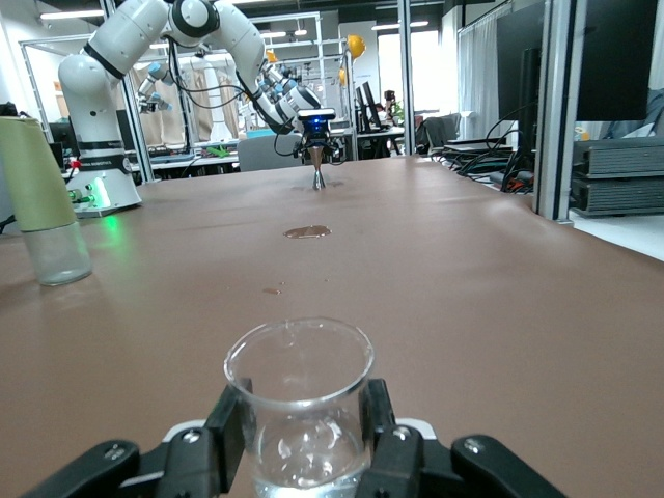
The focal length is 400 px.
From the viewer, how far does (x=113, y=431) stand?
0.285 meters

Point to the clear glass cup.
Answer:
[302,410]

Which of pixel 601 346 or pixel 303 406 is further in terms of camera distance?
pixel 601 346

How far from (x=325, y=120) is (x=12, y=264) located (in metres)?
0.770

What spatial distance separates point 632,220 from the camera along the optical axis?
66.8 centimetres

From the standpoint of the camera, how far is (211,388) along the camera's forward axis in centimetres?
32.3

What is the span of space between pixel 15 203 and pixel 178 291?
0.865ft

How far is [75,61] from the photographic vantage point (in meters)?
0.971

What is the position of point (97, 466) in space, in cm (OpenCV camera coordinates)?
(-6.0, 5.4, 10.0)

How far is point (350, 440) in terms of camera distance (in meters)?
0.137

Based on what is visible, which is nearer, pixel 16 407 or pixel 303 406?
pixel 303 406

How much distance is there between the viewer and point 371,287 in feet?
1.575

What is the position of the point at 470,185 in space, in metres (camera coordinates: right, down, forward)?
(0.346, -0.167, 1.023)

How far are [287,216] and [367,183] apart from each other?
388 millimetres

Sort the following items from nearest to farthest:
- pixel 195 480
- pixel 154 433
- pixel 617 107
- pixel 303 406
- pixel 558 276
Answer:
pixel 195 480 → pixel 303 406 → pixel 154 433 → pixel 558 276 → pixel 617 107

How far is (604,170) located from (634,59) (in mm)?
403

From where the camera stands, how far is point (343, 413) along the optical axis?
0.133m

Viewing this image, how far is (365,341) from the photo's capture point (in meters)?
0.150
